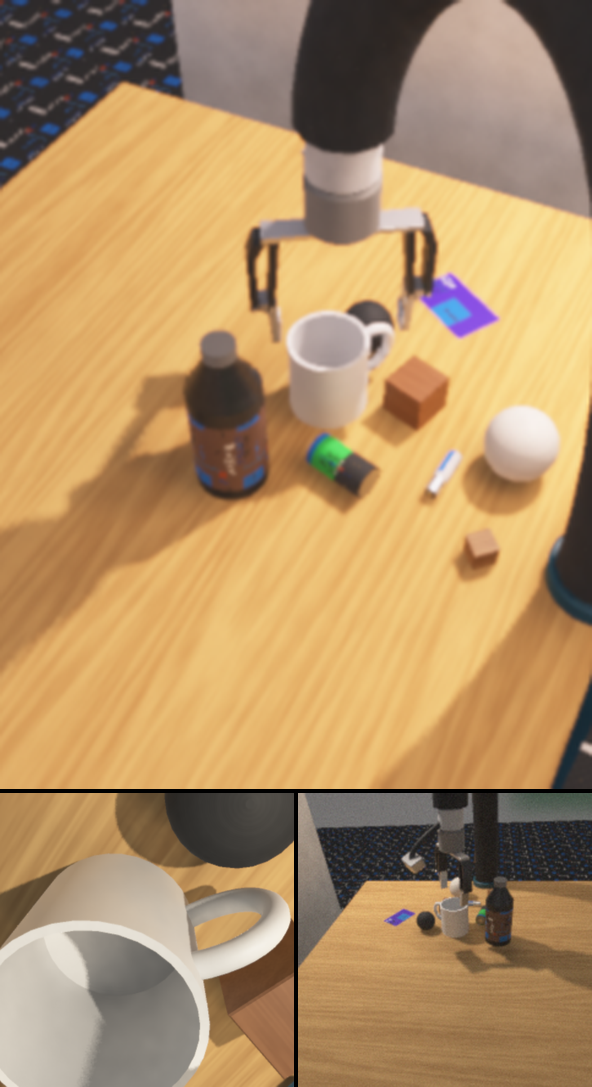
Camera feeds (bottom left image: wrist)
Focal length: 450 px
Estimate how much forward motion is left before the fingertips come level with the ball located at <237, 825>.
=> 4.8 centimetres.
Estimate how much forward motion is left before the fingertips come level with the block located at <291, 1005>.
=> 5.6 centimetres.
wrist cam: the ball located at <237, 825> above or below the jaws' center line, how far
=> Up: 6.3 centimetres.
How far to the left or right of where the gripper is pointing is the ball located at <237, 825>?
=> Right: 3.7 centimetres.
For the block located at <291, 1005>, what's the left/right correction for the gripper?
=> Right: 6.6 centimetres.
